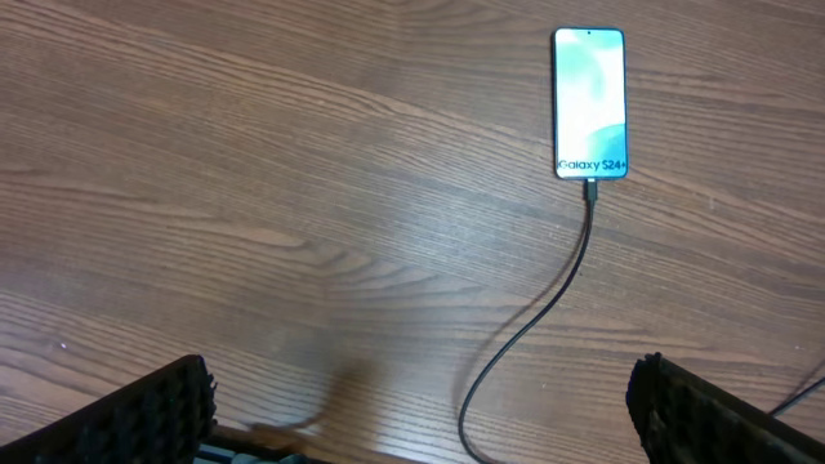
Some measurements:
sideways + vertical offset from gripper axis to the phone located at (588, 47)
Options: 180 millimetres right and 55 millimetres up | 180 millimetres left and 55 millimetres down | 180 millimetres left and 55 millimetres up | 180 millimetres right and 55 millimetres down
180 millimetres right and 55 millimetres up
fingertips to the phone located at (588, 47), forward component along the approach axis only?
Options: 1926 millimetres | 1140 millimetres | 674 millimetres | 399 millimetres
399 millimetres
